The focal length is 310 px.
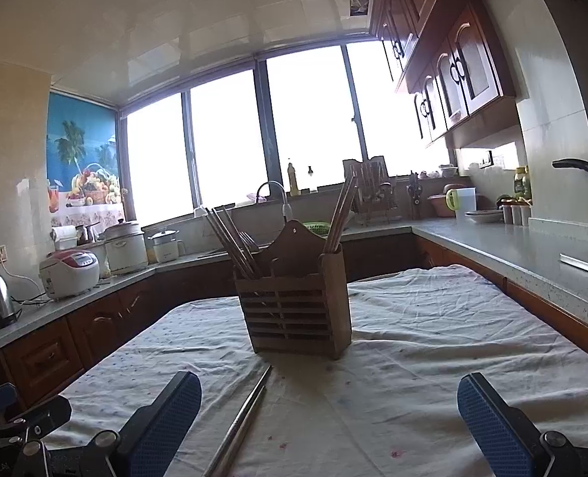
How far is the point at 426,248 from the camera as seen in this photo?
1108 mm

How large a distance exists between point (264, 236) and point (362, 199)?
2.161ft

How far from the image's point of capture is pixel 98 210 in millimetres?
1932

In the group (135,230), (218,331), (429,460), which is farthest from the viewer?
(135,230)

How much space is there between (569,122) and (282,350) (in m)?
0.805

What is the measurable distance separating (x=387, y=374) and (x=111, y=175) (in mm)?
2480

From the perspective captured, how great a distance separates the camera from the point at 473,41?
79.3 cm

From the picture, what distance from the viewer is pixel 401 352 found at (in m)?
0.334

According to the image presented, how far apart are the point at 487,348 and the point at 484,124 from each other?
1.229 m

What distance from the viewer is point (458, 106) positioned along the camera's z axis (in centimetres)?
109.3

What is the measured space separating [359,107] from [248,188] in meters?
0.957

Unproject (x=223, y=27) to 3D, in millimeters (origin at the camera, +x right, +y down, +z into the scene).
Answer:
(-498, -1417, 1665)

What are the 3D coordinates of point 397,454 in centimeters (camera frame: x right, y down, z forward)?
(7.4, 15.8, 17.6)

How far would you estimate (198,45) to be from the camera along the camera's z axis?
5.938 ft

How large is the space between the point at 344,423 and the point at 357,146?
1.980m

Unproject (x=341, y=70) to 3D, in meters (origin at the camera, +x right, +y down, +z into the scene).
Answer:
(0.302, -1.231, 1.977)

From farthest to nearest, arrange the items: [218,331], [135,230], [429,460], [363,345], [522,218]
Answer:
[135,230]
[522,218]
[218,331]
[363,345]
[429,460]

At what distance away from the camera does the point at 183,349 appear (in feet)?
1.575

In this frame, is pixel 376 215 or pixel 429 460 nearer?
pixel 429 460

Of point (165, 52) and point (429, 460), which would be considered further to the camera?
point (165, 52)

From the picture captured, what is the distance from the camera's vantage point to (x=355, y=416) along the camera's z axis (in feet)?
0.781

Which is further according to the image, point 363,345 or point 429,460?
point 363,345

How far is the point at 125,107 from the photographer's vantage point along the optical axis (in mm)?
2216
